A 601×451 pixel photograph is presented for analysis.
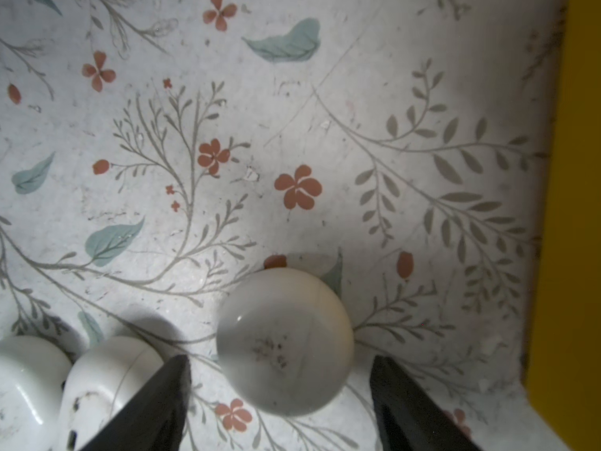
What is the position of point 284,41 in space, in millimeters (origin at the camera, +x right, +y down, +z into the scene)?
(-6, -63, 96)

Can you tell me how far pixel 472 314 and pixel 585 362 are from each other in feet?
0.095

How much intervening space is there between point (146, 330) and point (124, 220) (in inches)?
1.83

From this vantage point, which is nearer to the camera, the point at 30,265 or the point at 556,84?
the point at 556,84

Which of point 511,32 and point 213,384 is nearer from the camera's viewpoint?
point 511,32

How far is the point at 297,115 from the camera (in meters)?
0.099

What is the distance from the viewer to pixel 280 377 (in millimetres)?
90

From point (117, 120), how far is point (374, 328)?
13.0cm

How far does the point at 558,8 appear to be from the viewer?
90 mm

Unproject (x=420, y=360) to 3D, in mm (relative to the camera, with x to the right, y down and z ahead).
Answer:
(46, 48, 107)

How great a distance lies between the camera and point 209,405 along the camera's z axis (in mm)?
117

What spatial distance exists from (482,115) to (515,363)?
8.5cm

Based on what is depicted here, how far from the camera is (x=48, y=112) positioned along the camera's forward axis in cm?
10.6

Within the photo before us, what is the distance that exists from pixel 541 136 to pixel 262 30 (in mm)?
103

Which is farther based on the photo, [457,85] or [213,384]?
[213,384]

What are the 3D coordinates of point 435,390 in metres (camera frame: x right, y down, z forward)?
(0.052, 0.060, 0.108)

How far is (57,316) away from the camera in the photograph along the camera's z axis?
117 mm

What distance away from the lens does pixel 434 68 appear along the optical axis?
94mm

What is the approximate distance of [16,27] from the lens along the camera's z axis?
102 millimetres

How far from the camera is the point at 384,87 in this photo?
9.6 cm

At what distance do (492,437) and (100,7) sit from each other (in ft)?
0.721
